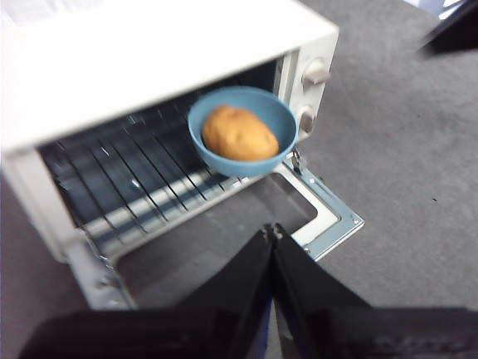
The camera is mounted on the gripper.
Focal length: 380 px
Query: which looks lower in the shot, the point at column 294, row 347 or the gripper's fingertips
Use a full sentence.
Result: The point at column 294, row 347 is lower in the shot.
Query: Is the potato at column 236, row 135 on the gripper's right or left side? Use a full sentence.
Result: To grasp the potato at column 236, row 135, the jaws have to slide left.
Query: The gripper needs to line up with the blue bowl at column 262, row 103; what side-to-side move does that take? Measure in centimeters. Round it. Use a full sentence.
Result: The lateral shift required before the jaws line up with the blue bowl at column 262, row 103 is 1 cm left.
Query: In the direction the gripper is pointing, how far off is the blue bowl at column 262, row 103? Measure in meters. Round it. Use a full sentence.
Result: Only counting the approach direction, the blue bowl at column 262, row 103 is forward of the fingertip plane by 0.34 m.
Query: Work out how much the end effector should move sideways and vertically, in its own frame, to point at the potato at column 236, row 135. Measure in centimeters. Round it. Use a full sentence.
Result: In the tool frame, pointing the fingers straight at the potato at column 236, row 135 calls for a shift of 4 cm left and 5 cm down.
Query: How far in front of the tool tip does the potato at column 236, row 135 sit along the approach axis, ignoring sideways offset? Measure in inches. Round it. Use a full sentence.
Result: Along where the gripper points, the separation between its tips and the potato at column 236, row 135 is 11 in.
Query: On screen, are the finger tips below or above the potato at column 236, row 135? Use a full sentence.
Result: In the image, the finger tips are below the potato at column 236, row 135.
